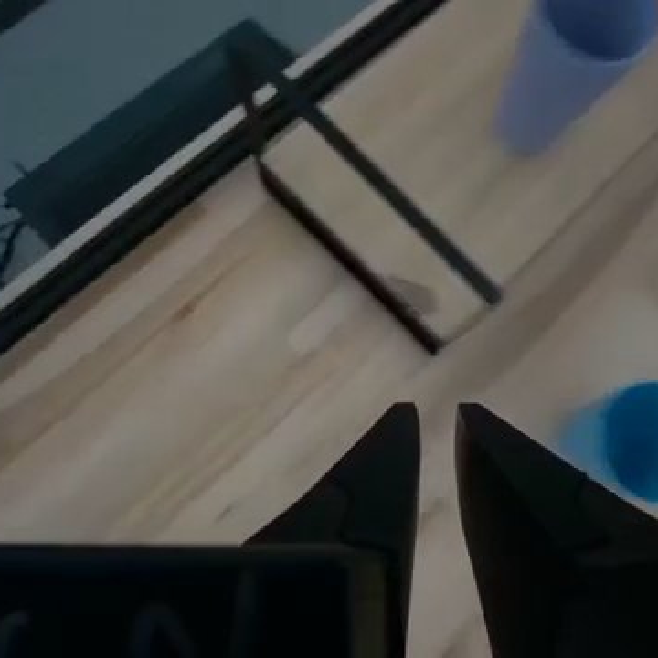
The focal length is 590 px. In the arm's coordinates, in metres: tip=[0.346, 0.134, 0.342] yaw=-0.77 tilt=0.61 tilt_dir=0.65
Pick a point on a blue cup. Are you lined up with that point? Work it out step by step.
Blue cup: at (636, 437)
Going straight down, the gripper lands at: (357, 477)
Offset right in the picture ~ 0.203 m
Offset up in the picture ~ 0.026 m
Picture right, in the arm's axes = (cos(yaw), sin(yaw)) = (cos(-0.77), sin(-0.77)) = (0.718, -0.696)
Picture up, in the arm's axes = (-sin(yaw), cos(yaw)) = (0.696, 0.718)
Move = offset right * picture right + offset up * picture up = 0.203 * (0.718, -0.696) + 0.026 * (0.696, 0.718) = (0.164, -0.123) m
Target = tip + move = (0.346, 0.134) + (0.164, -0.123) = (0.510, 0.011) m
Length of the move = sqrt(0.164**2 + (-0.123)**2) = 0.205 m
Lined up (within 0.02 m)? 0.205 >= 0.02, so no
